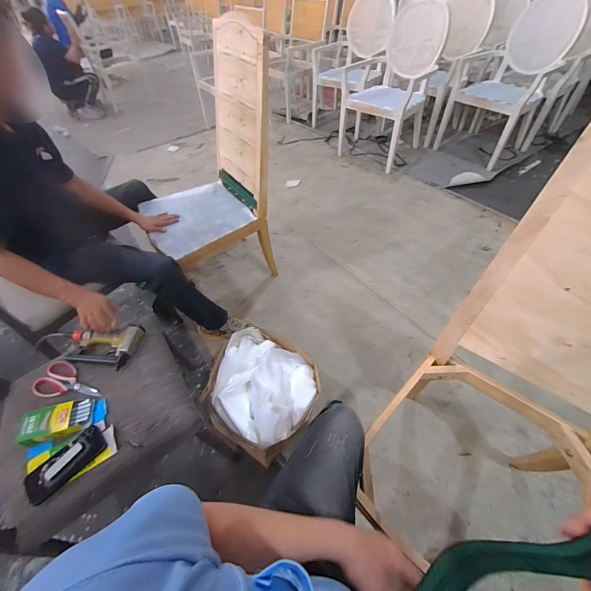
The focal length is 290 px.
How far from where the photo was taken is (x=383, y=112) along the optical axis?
6.884 feet

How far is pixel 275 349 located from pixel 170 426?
46.6 centimetres

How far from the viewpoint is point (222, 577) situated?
0.741 feet

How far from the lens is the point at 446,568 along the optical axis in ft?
1.385

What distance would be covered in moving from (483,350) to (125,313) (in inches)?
65.90

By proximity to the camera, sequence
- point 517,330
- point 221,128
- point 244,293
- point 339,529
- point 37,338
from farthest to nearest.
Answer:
point 244,293, point 221,128, point 37,338, point 517,330, point 339,529

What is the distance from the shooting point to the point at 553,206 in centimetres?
51.5

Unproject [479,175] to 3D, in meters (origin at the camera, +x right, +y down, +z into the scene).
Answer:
(1.331, -0.870, 2.093)

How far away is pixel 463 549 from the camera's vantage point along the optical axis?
0.414 meters

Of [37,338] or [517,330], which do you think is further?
[37,338]

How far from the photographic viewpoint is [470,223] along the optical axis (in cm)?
188.1

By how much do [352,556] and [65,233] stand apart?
4.174 ft

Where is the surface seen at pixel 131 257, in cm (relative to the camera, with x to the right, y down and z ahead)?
(-58.5, -13.5, 103.2)

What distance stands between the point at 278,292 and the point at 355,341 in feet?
1.634

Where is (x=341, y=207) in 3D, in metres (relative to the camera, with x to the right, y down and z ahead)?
(0.310, -0.594, 1.959)

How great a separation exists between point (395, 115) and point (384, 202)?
0.617 m

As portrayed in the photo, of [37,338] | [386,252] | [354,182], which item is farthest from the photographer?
[354,182]

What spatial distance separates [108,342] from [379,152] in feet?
8.080

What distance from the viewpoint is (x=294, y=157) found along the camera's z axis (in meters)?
2.466

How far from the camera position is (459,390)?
1.132 m

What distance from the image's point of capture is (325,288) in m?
1.564
